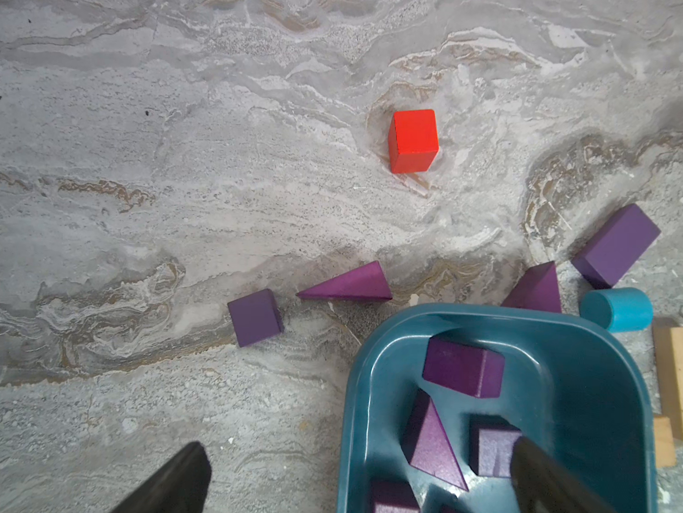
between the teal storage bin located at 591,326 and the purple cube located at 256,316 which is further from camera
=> purple cube
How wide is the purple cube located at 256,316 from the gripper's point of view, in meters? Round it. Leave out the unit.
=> 0.03
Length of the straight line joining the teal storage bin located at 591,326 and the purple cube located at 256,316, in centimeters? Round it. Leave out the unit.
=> 20
